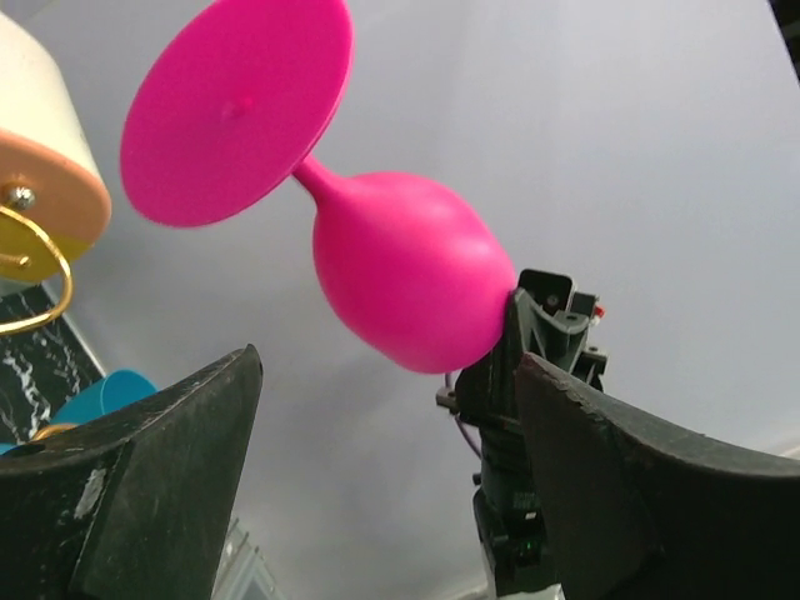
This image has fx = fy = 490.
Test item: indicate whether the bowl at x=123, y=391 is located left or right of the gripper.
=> left
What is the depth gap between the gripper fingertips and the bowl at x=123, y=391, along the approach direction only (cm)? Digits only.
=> 15.9
